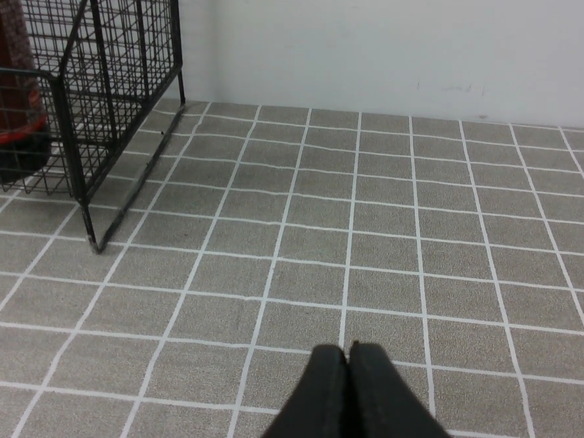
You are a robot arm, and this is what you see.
Is the spot at pixel x=14, y=180 more distant from the camera than 26 centimetres? Answer: yes
Camera-wise, the spot at pixel x=332, y=103 or the spot at pixel x=494, y=390, which is closer? Answer: The spot at pixel x=494, y=390 is in front.
From the camera's point of view, which is nearer: the spot at pixel x=312, y=304 or the spot at pixel x=326, y=210? Answer: Should be the spot at pixel x=312, y=304.
So how far away from us is the spot at pixel x=269, y=160 in this picture? Answer: The spot at pixel x=269, y=160 sits about 50.1 centimetres away.
What's the camera depth reading for the spot at pixel x=221, y=378? Answer: Somewhere near 31.4 centimetres.
Length of the straight line joining the spot at pixel x=312, y=304 and the spot at pixel x=269, y=160? Answer: My estimate is 17.6 centimetres.
Any idea how far the spot at pixel x=14, y=180 is from the spot at pixel x=326, y=210? Answer: Straight line: 21.1 centimetres.
